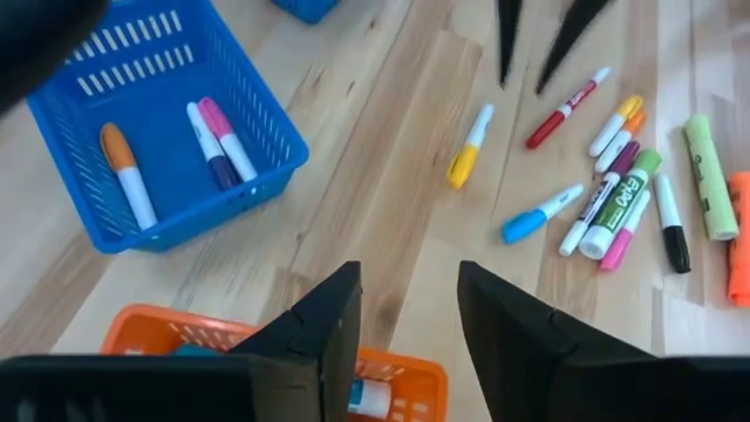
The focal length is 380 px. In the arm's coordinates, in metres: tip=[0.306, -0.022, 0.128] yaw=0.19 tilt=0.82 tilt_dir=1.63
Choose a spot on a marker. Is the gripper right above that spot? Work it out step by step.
Marker: pixel (369, 400)
Where the gripper would land: (363, 346)
Offset right in the image ~ 0.001 m
Offset up in the image ~ -0.030 m
Image right, in the arm's axes = (cos(yaw), sin(yaw)) = (cos(0.19), sin(0.19)) = (0.982, 0.189)
Image up, in the arm's axes = (-sin(yaw), cos(yaw)) = (-0.189, 0.982)
Move = offset right * image right + offset up * image up = 0.001 * (0.982, 0.189) + (-0.030) * (-0.189, 0.982) = (0.007, -0.029) m
Goal = tip + move = (0.306, -0.022) + (0.007, -0.029) = (0.313, -0.051) m
Length of the move = sqrt(0.007**2 + (-0.029)**2) = 0.030 m
Lined up (within 0.02 m)? 0.030 >= 0.02, so no
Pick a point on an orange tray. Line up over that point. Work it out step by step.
Orange tray: pixel (142, 334)
Where the gripper would land: (363, 346)
Offset right in the image ~ -0.108 m
Offset up in the image ~ -0.004 m
Image right, in the arm's axes = (cos(yaw), sin(yaw)) = (cos(0.19), sin(0.19)) = (0.982, 0.189)
Image up, in the arm's axes = (-sin(yaw), cos(yaw)) = (-0.189, 0.982)
Move = offset right * image right + offset up * image up = -0.108 * (0.982, 0.189) + (-0.004) * (-0.189, 0.982) = (-0.105, -0.024) m
Goal = tip + move = (0.306, -0.022) + (-0.105, -0.024) = (0.201, -0.046) m
Length of the move = sqrt((-0.105)**2 + (-0.024)**2) = 0.108 m
Lined up before the move (within 0.02 m)? 0.108 >= 0.02, so no
